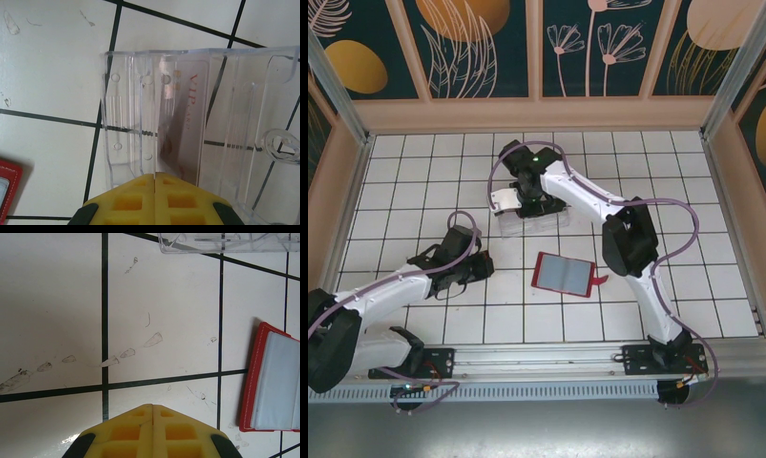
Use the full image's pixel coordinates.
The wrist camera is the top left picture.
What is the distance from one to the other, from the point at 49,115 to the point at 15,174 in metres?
0.055

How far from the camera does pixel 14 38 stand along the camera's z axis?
0.432 feet

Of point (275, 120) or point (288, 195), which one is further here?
point (288, 195)

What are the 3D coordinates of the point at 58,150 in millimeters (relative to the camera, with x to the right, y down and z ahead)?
(-79, 31, 160)

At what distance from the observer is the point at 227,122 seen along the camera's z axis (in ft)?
0.605

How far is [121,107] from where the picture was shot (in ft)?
0.524

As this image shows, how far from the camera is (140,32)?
147mm

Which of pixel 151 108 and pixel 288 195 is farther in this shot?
pixel 288 195

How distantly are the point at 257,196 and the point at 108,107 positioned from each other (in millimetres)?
207

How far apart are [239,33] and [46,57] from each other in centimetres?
16.2

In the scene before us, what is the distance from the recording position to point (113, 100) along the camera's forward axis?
0.157 meters

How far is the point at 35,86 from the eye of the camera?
0.467 feet

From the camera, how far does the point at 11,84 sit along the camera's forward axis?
139mm

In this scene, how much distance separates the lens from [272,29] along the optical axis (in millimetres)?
168

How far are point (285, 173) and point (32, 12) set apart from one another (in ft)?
0.982

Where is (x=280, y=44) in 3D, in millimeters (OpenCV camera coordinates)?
(124, -67, 174)

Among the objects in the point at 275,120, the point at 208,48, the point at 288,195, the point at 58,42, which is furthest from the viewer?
the point at 288,195
